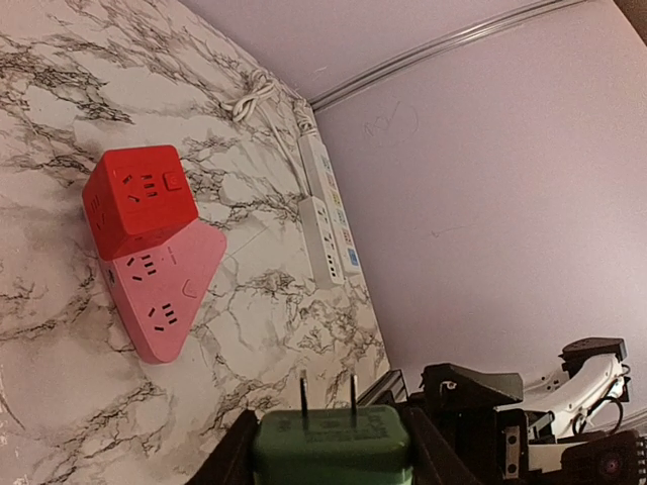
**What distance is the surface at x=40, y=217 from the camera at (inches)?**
7.6 in.

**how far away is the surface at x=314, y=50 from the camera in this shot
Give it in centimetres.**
69.8 cm.

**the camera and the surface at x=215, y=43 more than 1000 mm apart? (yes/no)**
No.

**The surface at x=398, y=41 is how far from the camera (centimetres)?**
73.3 cm.

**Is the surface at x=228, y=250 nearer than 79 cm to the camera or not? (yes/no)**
Yes.

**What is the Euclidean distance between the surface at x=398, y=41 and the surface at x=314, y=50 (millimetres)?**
217 mm.

